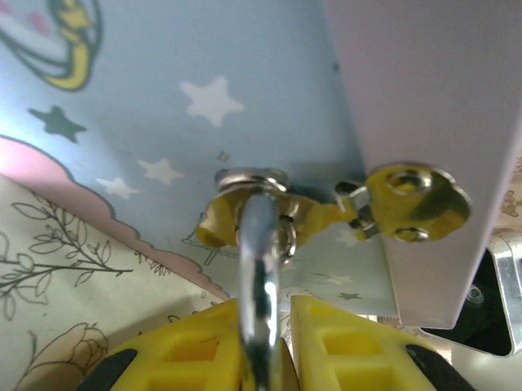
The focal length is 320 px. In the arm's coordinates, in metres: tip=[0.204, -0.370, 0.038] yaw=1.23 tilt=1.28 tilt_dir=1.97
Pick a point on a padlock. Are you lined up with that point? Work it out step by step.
Padlock: at (259, 269)
Going straight down, the gripper lands at: (200, 309)
Offset right in the image ~ -0.045 m (measured in the arm's xy plane; from this camera angle, the point appears right of the landing spot)
Offset up in the image ~ 0.011 m
Image right, in the arm's axes = (cos(yaw), sin(yaw)) = (cos(1.23), sin(1.23)) = (0.334, 0.942)
Image up, in the arm's axes = (-sin(yaw), cos(yaw)) = (-0.942, 0.334)
Move = offset right * image right + offset up * image up = -0.045 * (0.334, 0.942) + 0.011 * (-0.942, 0.334) = (-0.025, -0.039) m
Target = tip + move = (0.204, -0.370) + (-0.025, -0.039) = (0.179, -0.409) m
Length of the move = sqrt((-0.025)**2 + (-0.039)**2) = 0.046 m
Lined up (within 0.02 m)? 0.046 >= 0.02, so no
